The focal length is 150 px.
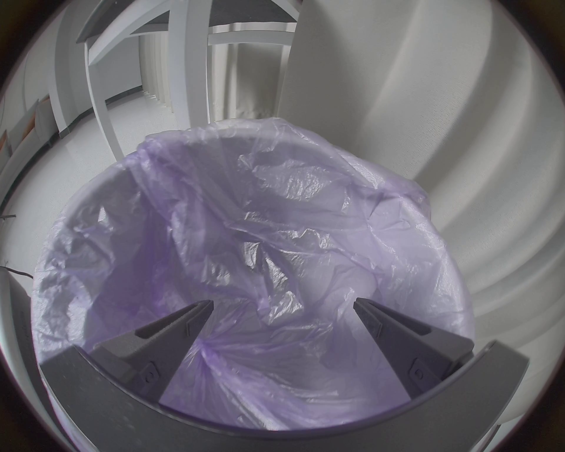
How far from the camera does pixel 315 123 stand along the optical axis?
0.23m

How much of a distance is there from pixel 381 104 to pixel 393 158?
95 millimetres

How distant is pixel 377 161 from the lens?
18.3cm

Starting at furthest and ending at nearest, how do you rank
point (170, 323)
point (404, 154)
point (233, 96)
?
1. point (233, 96)
2. point (404, 154)
3. point (170, 323)

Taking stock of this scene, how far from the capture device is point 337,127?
0.23 m

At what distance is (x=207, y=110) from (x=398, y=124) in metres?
0.60

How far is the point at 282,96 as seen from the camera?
0.21 m

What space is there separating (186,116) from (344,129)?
723 millimetres

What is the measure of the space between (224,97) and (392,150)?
58.6cm

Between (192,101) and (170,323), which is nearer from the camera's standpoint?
(170,323)

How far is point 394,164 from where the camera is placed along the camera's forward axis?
0.15 m

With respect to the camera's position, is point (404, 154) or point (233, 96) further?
point (233, 96)

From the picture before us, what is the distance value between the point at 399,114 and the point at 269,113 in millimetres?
449

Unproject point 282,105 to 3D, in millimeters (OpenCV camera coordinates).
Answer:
(1, -210, 220)

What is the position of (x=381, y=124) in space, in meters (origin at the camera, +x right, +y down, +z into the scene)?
(0.143, -0.149, 0.169)

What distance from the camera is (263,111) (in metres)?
0.45

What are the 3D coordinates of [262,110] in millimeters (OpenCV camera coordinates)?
(-69, -403, 447)

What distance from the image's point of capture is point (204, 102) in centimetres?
41.5

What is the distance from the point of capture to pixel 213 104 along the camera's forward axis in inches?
18.13

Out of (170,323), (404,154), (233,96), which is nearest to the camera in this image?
(170,323)

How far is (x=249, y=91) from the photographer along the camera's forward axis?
39.8 centimetres

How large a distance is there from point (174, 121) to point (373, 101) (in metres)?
0.89
